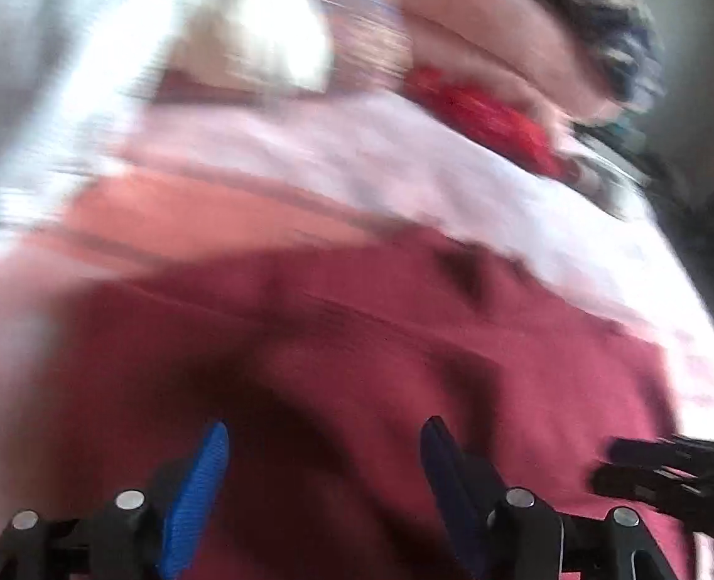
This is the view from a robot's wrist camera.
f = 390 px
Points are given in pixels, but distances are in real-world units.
- distance the point at (236, 157) to the point at (101, 348): 22.1 centimetres
- depth reading for the point at (101, 348): 17.0 centimetres
- the point at (373, 169) camera distance: 38.8 centimetres
- the point at (236, 157) z distance from camera: 32.7 centimetres
- the point at (196, 161) camera depth: 31.0 centimetres
- camera range to the point at (397, 343): 23.3 centimetres
